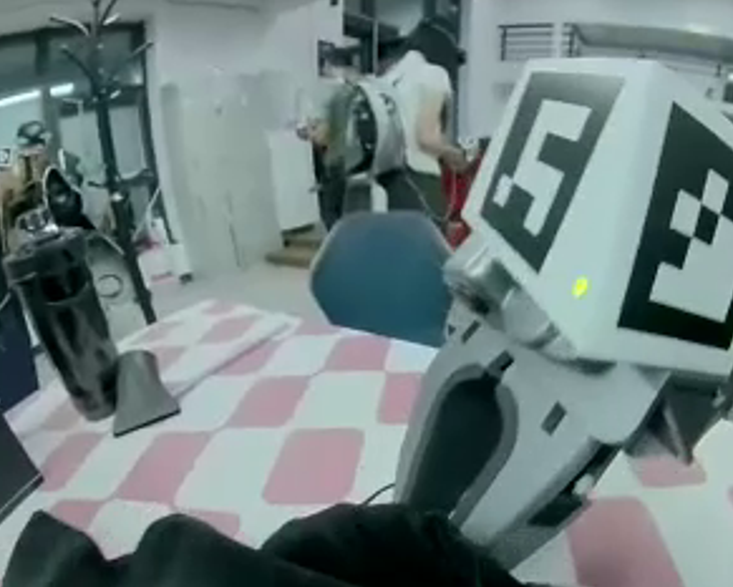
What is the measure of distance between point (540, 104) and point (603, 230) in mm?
52

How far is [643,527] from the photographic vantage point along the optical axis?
16.3cm

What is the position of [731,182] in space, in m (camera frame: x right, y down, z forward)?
(0.085, -0.035, 0.068)

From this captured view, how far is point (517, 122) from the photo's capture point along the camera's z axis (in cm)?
11.4

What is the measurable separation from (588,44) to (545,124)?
3.012m

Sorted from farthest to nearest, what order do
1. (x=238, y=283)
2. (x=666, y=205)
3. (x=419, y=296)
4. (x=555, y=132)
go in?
(x=238, y=283) → (x=419, y=296) → (x=555, y=132) → (x=666, y=205)

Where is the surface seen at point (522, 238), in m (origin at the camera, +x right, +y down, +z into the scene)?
(0.041, -0.017, 0.101)

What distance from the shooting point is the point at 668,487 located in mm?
185

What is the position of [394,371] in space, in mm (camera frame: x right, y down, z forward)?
(26, 80, 397)

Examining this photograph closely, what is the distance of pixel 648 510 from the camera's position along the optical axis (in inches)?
6.83

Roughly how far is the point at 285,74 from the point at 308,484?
4606mm

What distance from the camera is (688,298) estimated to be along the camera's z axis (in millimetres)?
72

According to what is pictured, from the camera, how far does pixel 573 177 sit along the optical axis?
0.274ft

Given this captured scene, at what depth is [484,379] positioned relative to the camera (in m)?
0.150

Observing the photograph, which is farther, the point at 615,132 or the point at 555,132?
the point at 555,132

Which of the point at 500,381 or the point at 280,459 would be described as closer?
the point at 500,381

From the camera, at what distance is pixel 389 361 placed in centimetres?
41.9

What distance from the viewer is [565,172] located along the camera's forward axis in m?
0.087

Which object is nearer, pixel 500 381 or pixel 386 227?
pixel 500 381

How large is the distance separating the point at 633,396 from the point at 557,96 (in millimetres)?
86

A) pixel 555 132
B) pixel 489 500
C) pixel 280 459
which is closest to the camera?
pixel 555 132

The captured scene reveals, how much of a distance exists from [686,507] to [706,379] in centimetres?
18.3

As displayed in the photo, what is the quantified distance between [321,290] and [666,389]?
3.679 feet
